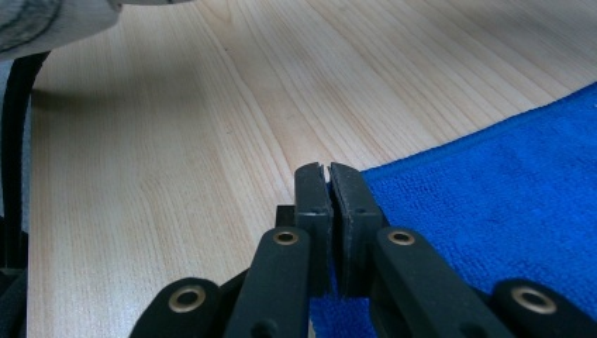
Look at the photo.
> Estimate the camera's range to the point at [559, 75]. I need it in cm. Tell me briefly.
It's 15.8 cm away.
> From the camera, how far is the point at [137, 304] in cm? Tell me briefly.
Close to 11.7 cm.
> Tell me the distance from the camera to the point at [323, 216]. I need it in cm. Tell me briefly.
Its depth is about 7.7 cm.
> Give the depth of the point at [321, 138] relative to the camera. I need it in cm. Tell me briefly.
14.9 cm, roughly.
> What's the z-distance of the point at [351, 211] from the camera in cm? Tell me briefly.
I'd estimate 7.7 cm.
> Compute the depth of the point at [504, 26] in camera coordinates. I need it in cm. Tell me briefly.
Its depth is about 18.1 cm.
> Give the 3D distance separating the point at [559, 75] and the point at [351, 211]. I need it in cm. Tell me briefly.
About 15.9 cm apart.
